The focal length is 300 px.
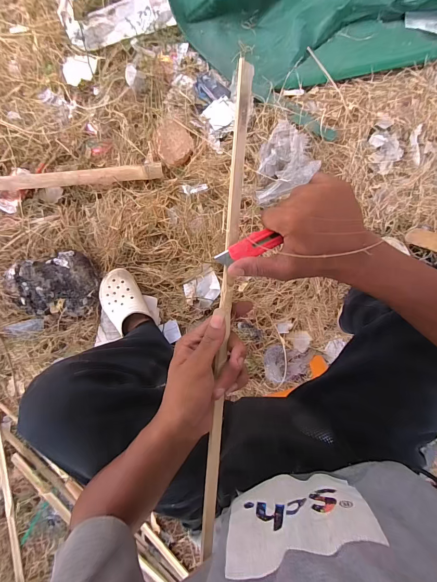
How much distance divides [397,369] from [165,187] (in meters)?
0.686

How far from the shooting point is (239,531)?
30.6cm

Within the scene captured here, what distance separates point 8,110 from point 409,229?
1.166m

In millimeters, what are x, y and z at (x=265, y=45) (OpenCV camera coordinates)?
(130, -676, 828)

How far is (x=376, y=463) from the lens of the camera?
0.391 meters

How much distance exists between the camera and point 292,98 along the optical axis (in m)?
0.804

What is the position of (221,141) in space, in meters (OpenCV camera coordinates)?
(0.009, -0.409, 0.822)

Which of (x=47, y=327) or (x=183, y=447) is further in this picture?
(x=47, y=327)

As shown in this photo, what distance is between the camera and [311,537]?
0.275 m

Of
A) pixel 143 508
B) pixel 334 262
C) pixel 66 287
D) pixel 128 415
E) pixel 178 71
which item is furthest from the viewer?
pixel 178 71

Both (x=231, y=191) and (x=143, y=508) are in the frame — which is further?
(x=143, y=508)

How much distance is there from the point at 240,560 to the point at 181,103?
953mm

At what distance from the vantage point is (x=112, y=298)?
775 millimetres

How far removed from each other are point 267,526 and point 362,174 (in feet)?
2.497

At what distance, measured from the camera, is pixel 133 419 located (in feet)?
1.352

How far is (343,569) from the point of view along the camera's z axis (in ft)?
0.759

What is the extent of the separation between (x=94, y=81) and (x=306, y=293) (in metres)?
0.839

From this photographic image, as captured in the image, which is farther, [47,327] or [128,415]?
[47,327]

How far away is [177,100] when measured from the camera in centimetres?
83.0

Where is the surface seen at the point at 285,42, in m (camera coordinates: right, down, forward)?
(0.180, -0.665, 0.804)

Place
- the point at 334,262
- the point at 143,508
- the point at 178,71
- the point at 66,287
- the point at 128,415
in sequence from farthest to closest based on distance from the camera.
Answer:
the point at 178,71, the point at 66,287, the point at 128,415, the point at 143,508, the point at 334,262

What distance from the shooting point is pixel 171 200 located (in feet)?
2.691

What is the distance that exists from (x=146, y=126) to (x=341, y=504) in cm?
91.0
